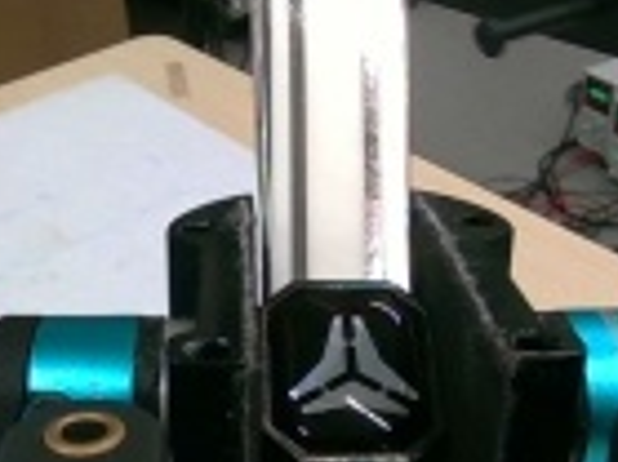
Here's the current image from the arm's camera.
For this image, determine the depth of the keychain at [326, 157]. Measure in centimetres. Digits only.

9.6

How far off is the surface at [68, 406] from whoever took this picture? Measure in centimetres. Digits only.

6.9

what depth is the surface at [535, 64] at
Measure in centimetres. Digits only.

230.3

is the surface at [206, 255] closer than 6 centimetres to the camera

No.

